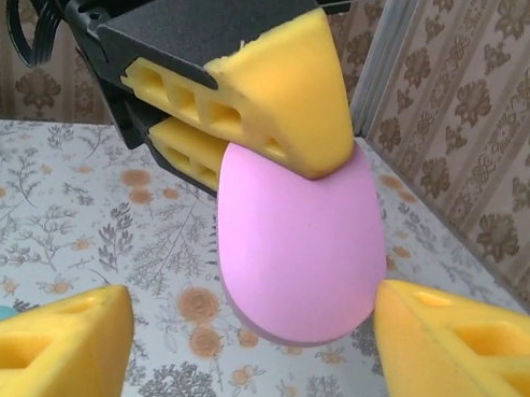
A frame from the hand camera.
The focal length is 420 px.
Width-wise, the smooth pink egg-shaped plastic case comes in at 38 mm.
